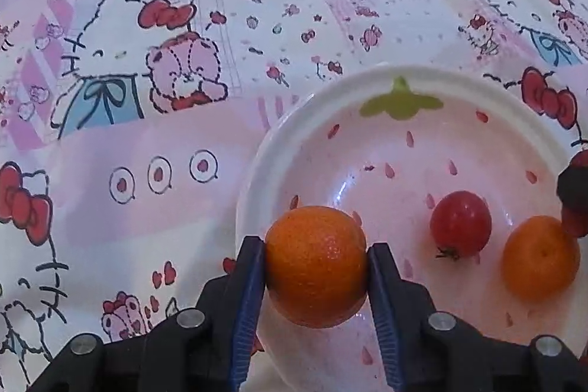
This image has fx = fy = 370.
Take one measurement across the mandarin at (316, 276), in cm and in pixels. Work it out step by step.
Physical size ≈ 4.2 cm
Endpoints: (314, 205), (319, 328)
Apparent size = √((319 − 314)² + (328 − 205)²) = 123 px
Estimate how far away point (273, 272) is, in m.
0.11
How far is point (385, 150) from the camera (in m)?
0.20
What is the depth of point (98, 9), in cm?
21.8
